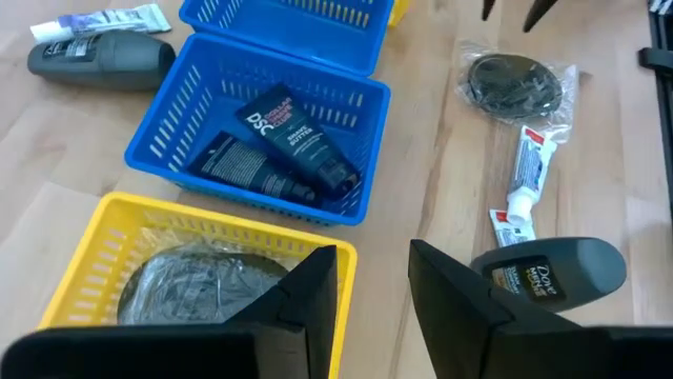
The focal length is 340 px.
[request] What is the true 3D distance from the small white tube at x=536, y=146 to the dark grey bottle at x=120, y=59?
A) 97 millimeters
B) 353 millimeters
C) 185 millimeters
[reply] B
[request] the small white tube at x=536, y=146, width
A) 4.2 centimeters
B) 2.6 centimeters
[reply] B
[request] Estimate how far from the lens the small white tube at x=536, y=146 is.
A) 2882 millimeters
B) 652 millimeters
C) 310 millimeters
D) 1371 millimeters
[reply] C
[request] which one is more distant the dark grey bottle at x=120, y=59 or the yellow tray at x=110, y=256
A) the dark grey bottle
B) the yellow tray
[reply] A
